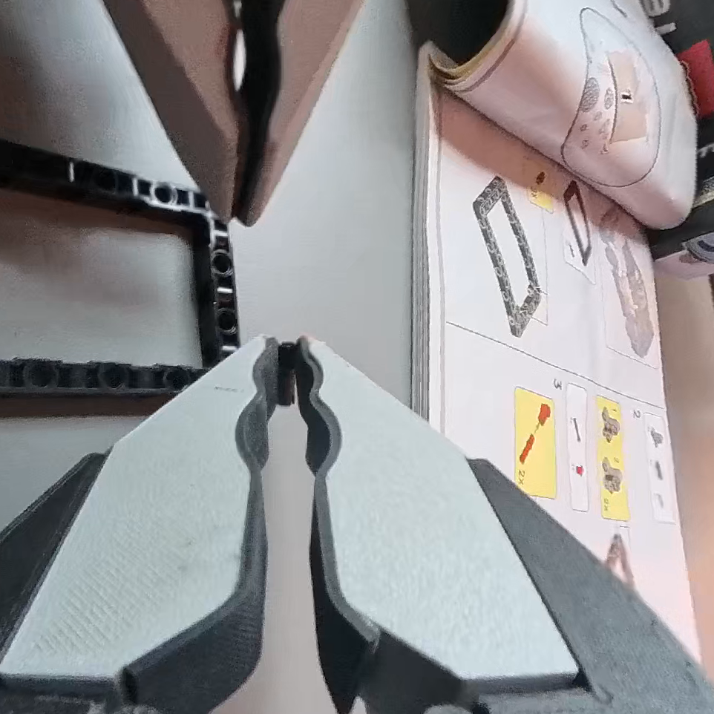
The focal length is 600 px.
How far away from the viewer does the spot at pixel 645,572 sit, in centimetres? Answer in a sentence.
The spot at pixel 645,572 is at a depth of 29 centimetres.
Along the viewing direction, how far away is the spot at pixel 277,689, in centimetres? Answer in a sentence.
From the viewpoint of this photo, the spot at pixel 277,689 is 15 centimetres away.
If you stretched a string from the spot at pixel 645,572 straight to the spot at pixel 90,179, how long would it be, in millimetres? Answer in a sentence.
The Euclidean distance from the spot at pixel 645,572 to the spot at pixel 90,179 measures 287 millimetres.
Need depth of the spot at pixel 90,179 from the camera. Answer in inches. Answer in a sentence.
The distance between the lens and the spot at pixel 90,179 is 5 inches.
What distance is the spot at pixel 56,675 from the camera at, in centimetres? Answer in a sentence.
In this image, the depth of the spot at pixel 56,675 is roughly 6 centimetres.
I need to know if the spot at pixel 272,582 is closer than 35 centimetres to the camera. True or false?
True
